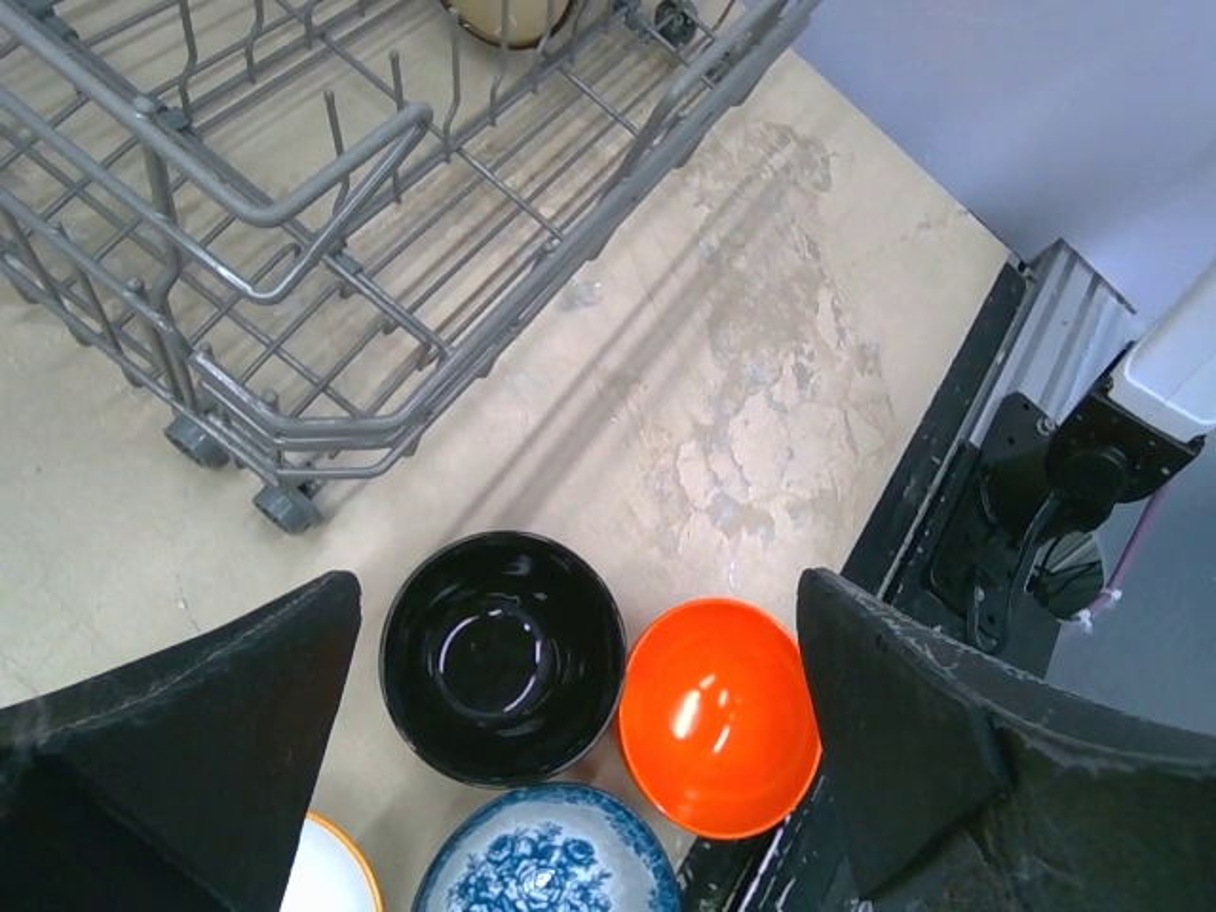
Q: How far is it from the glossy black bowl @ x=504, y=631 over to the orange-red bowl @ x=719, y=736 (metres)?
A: about 0.13 m
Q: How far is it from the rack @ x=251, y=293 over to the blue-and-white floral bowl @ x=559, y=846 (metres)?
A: about 0.29 m
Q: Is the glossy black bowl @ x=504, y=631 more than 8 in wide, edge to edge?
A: no
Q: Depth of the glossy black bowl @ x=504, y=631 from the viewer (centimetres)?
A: about 38 cm
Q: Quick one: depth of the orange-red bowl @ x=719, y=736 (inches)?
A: about 15 in
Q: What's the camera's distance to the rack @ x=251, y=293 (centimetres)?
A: about 20 cm
